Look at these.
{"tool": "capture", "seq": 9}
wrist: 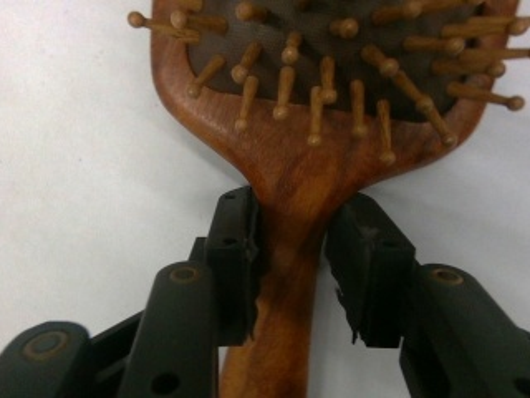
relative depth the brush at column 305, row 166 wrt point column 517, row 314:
-3.7 cm.
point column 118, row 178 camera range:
10.4 cm.
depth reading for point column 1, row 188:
10.4 cm.
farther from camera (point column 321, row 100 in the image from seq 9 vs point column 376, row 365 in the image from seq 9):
Point column 376, row 365 in the image from seq 9.
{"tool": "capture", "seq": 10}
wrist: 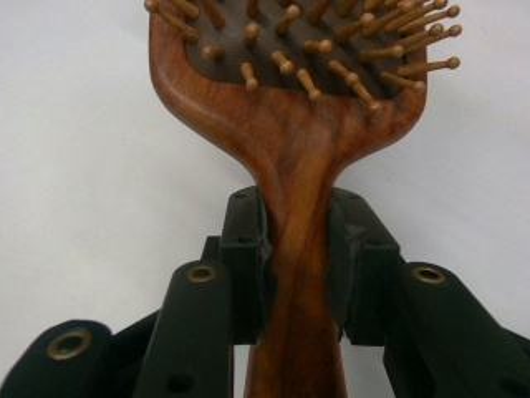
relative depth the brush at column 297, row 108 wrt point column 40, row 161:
-12.7 cm.
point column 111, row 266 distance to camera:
17.9 cm.
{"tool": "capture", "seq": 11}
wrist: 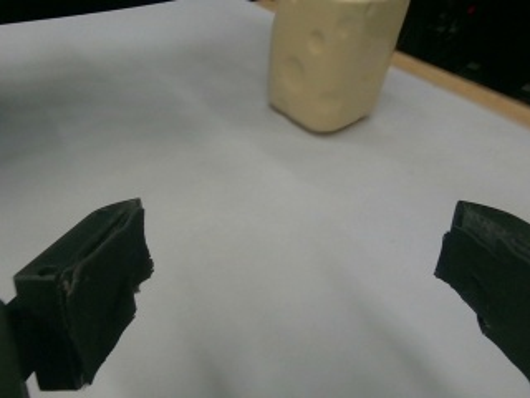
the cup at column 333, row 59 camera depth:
26.5 cm.
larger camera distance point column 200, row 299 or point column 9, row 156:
Point column 9, row 156.
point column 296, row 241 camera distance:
22.8 cm.
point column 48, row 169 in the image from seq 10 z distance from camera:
20.7 cm.
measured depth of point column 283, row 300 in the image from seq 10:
8.0 cm.
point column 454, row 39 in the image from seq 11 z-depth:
157.5 cm.
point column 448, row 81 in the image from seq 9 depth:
7.1 cm.
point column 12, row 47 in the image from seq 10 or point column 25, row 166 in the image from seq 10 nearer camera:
Point column 25, row 166 in the image from seq 10.
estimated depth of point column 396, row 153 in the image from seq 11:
30.6 cm.
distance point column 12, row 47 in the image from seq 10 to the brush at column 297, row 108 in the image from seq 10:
27.6 cm.
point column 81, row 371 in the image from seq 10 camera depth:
5.1 cm.
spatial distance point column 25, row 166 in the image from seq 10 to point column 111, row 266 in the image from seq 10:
8.8 cm.
